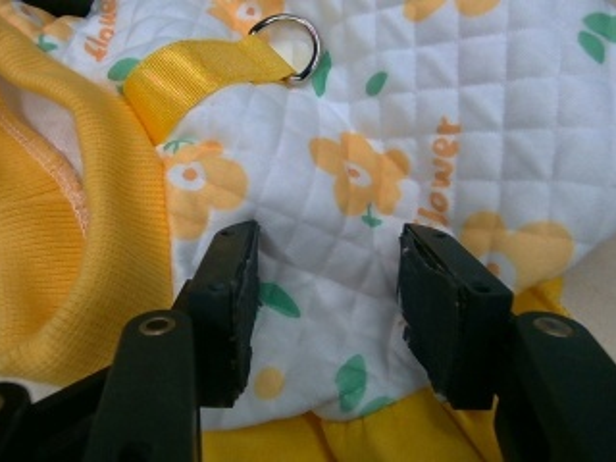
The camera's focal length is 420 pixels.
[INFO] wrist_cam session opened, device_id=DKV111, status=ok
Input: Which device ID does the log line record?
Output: DKV111
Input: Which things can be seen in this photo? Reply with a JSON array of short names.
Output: ["white quilted floral fabric", "yellow ribbed trim", "yellow strap", "metal ring", "yellow fabric at the bottom", "dark gripper fingers"]
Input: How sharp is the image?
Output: The image is somewhat soft and grainy rather than crisp.
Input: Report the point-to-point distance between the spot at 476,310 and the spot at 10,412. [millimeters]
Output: 68
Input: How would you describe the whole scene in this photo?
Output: A white quilted fabric item printed with orange flowers and green leaves fills most of the view, with yellow ribbed trim on the left and yellow fabric along the bottom. A yellow strap holding a metal ring is attached near the top. Two dark gripper fingers reach in from the lower edge, one on each side.
